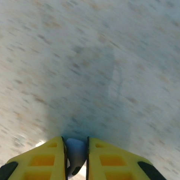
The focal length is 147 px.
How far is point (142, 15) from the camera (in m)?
0.079
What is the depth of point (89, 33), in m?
0.083
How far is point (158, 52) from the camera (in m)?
0.082
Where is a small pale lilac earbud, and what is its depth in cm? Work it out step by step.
Pixel: (76, 150)
Opposite edges: (75, 139), (78, 171)
Span in pixels = sqrt((78 - 75)**2 + (171 - 139)**2) = 32 px
True span ~ 2.0 cm
Distance = focal length * true span / span in pixels = 147 * 2.0 / 32 = 9.2 cm
